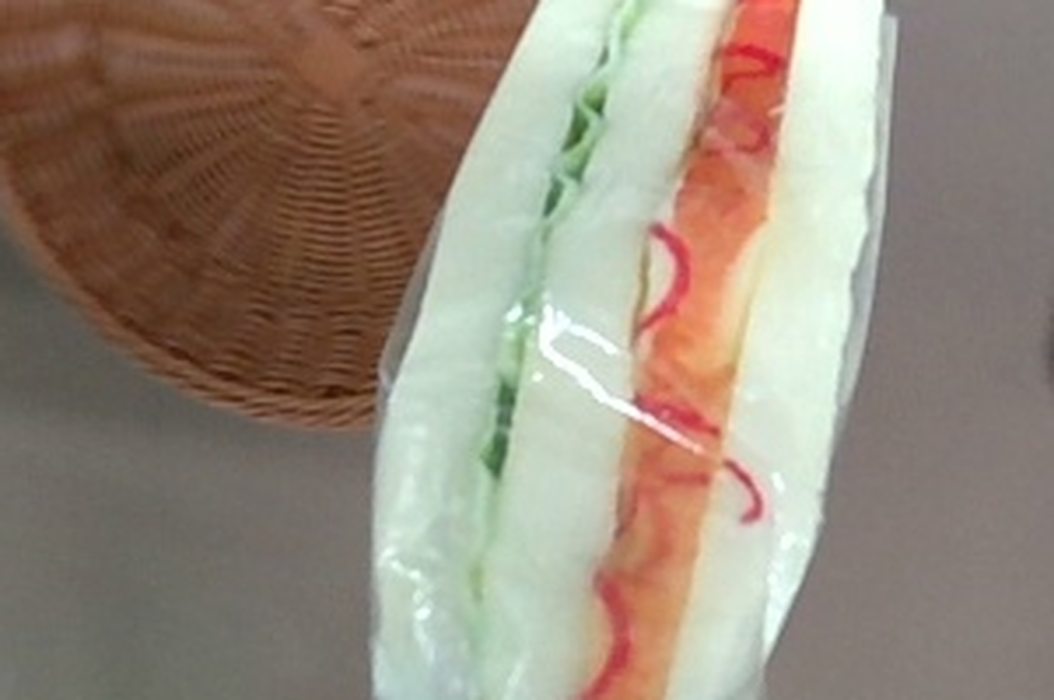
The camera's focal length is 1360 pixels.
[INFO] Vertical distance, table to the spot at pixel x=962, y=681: 0 millimetres
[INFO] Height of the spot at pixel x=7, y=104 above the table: 45 millimetres
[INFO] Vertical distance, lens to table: 566 millimetres
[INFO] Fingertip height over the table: 424 millimetres
